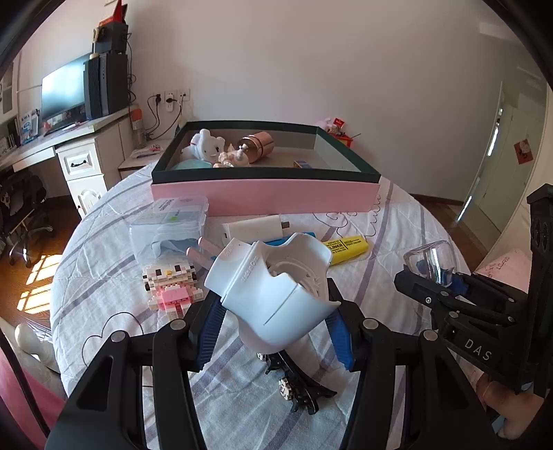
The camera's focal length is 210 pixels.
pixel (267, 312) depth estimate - 3.1 inches.
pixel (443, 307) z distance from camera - 3.8 inches.
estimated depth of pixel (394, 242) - 9.2 inches.
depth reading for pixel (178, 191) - 8.2 inches.
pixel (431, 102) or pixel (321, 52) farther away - Pixel (431, 102).
